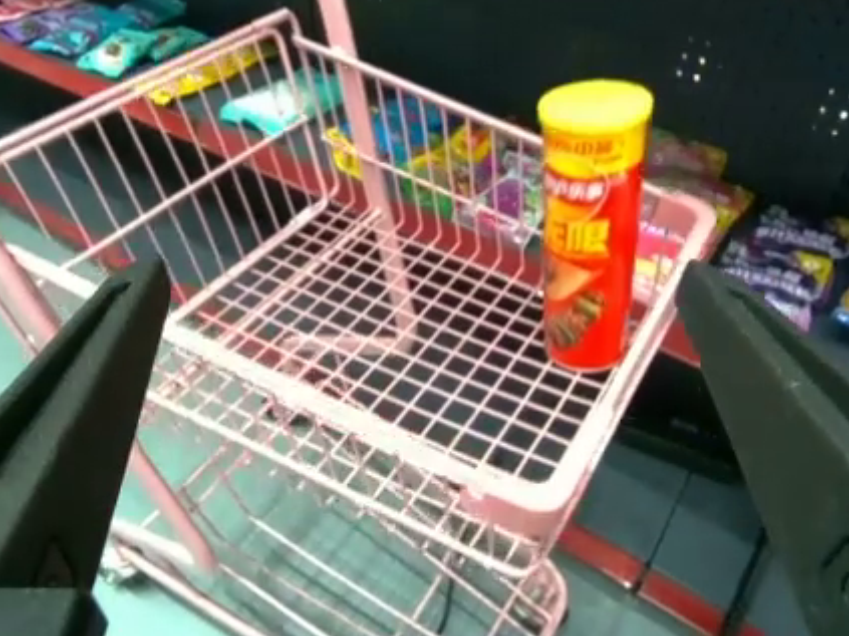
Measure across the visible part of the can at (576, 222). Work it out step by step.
Actual size ≈ 6.0 cm
Endpoints: (544, 219), (636, 229)
Size in the image = √((636 - 544)² + (229 - 219)²) = 93 px
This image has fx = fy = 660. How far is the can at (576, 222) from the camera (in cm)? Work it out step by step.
Depth = focal length · actual size / size in the image = 660 · 6.0 / 93 = 42.6 cm
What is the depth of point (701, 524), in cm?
94.5
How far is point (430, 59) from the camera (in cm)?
103.5
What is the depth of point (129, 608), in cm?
94.6
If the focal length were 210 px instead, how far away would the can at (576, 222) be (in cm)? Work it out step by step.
Depth = focal length · actual size / size in the image = 210 · 6.0 / 93 = 13.5 cm
